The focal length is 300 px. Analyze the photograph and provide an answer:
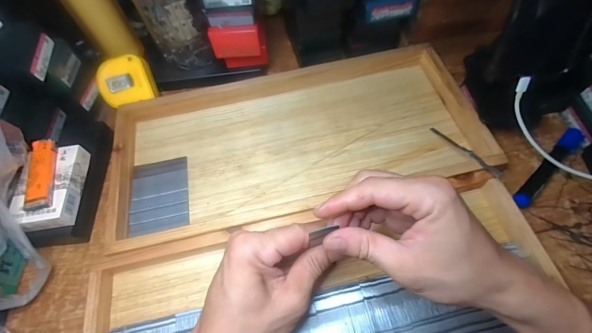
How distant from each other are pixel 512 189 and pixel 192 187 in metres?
0.369

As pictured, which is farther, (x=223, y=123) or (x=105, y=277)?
(x=223, y=123)

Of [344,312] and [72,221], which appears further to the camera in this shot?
[72,221]

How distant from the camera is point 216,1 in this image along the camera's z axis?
334 millimetres

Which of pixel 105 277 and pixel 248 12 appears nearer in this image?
pixel 105 277

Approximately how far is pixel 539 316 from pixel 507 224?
5.33 inches

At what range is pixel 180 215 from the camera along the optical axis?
0.348m

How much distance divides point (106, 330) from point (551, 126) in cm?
55.4

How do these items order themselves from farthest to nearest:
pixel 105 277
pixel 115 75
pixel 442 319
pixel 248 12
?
pixel 115 75, pixel 248 12, pixel 105 277, pixel 442 319

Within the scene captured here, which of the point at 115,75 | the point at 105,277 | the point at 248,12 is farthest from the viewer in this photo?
the point at 115,75

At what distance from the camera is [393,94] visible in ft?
1.389

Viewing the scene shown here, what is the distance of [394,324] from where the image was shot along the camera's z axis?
27.6 cm

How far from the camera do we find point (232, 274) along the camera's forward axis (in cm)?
21.3

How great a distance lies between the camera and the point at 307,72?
42.5 cm

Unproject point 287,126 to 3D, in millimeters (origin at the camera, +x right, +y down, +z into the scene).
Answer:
(-11, -54, 399)

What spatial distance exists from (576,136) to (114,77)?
1.876ft

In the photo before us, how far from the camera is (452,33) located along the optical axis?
0.423 meters

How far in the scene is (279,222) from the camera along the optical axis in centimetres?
31.4

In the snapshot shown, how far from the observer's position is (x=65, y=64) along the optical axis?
0.368 metres

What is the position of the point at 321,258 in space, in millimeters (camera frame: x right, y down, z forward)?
(21, 75, 247)

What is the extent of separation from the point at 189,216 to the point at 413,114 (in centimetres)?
30.6

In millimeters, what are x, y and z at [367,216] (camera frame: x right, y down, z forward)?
(62, 43, 260)

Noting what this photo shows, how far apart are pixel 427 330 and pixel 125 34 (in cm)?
50.9
